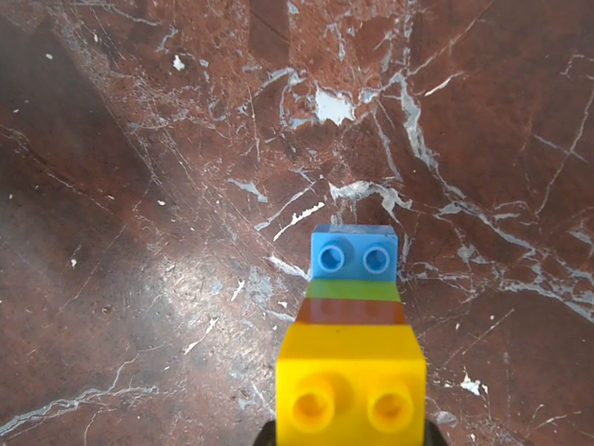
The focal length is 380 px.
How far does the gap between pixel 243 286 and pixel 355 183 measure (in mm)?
78

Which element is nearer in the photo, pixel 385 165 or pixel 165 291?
pixel 385 165

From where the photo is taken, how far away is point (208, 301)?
21.3 centimetres

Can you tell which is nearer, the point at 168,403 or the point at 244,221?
the point at 244,221

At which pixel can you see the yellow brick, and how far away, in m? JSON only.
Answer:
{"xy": [347, 366], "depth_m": 0.079}

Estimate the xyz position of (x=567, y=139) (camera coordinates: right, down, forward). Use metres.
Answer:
(0.133, -0.038, 0.170)

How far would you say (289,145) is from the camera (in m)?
0.19

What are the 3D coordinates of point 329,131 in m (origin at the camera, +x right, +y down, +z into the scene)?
(0.017, -0.043, 0.188)

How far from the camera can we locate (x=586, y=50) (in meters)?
0.16

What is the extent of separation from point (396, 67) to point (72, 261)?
0.638ft

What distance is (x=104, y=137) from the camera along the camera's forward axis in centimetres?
20.7

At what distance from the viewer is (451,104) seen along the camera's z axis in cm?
17.6

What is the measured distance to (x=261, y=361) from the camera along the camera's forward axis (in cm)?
21.3

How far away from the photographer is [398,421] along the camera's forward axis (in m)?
0.08

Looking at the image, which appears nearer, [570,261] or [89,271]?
[570,261]

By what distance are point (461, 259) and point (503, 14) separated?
0.367 ft

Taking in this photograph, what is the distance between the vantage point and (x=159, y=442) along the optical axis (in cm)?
23.1

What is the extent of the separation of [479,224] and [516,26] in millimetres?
89
